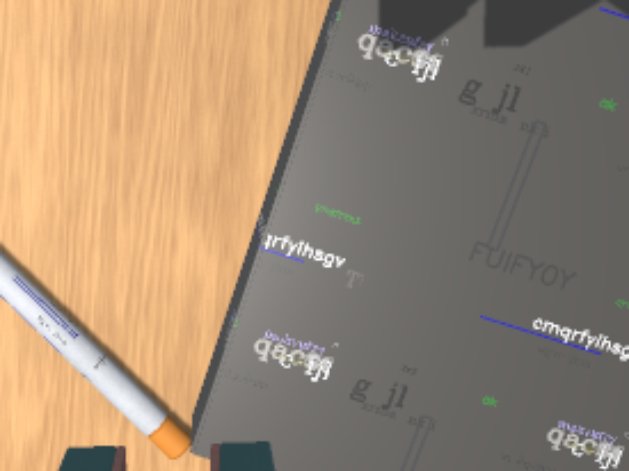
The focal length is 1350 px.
Distance between the book seen at (584, 142) and pixel (126, 286) please
I need it in inches.
Answer: 5.4
Looking at this photo, what's the depth of the pen seen at (53, 325) (inches)?
Answer: 15.3
distance from camera to the book seen at (584, 142) (inches)?
Answer: 14.3
need distance pixel (46, 88) to the pen seen at (53, 325)
I need it in inches.
Answer: 2.7
Please compute the straight-line distance between pixel (422, 378) and pixel (104, 195). I need it in inches.
Answer: 4.1
From the camera, how far is pixel (486, 30) (inches)?
Answer: 13.9
